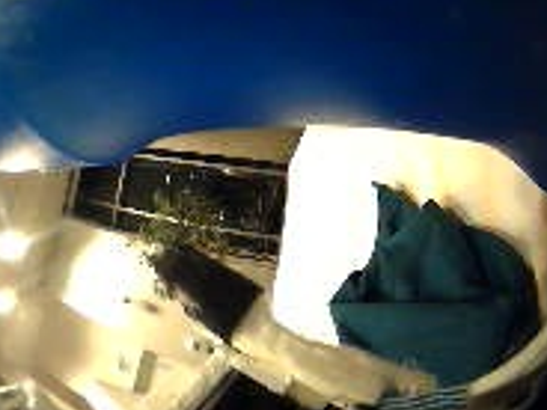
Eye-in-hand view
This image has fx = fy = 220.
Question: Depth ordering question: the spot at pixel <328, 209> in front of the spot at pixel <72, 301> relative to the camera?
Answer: yes

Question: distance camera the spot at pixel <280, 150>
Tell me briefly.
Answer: Looks like 2.81 meters.

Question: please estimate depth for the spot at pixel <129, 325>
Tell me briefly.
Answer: Around 2.90 meters.

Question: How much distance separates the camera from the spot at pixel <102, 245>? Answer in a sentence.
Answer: I'd say 3.14 meters.

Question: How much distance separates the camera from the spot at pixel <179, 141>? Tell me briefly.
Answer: Approximately 2.72 meters.

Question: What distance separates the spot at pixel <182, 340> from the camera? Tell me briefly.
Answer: About 3.01 meters from the camera.

